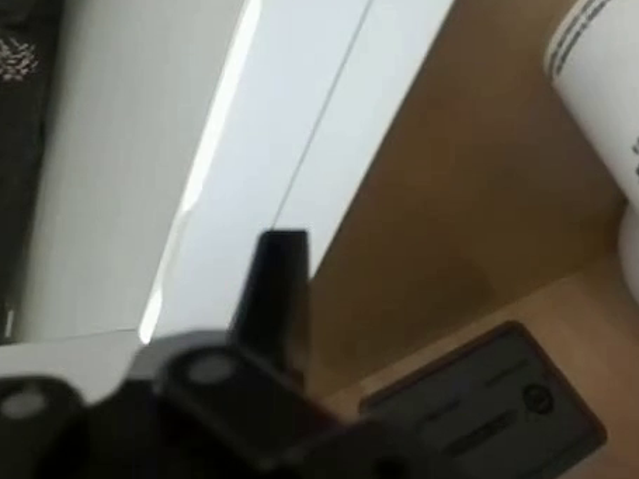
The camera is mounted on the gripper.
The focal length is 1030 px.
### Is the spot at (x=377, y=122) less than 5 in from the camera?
Nope.

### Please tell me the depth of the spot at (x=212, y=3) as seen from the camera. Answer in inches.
37.1

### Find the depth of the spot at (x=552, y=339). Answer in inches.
15.7

